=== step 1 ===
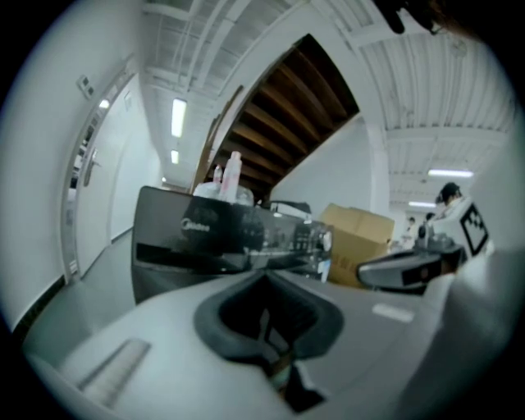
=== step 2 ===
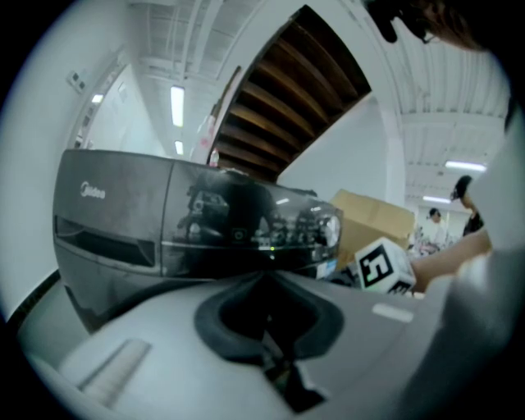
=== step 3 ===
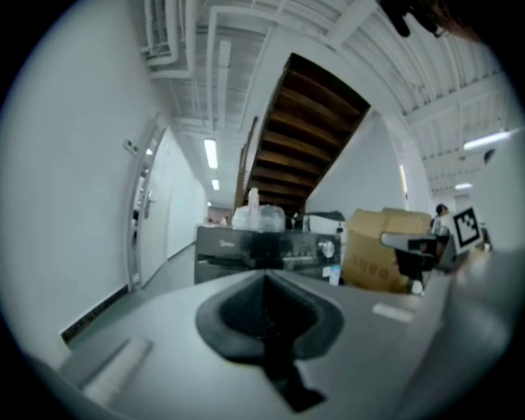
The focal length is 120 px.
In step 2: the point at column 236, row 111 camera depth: 4 ft
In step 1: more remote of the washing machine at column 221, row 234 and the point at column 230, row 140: the point at column 230, row 140
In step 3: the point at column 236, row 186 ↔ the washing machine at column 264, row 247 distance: 6 ft
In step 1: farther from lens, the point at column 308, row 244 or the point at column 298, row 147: the point at column 298, row 147
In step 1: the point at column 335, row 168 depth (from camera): 5 ft
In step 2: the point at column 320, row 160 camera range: 5 ft
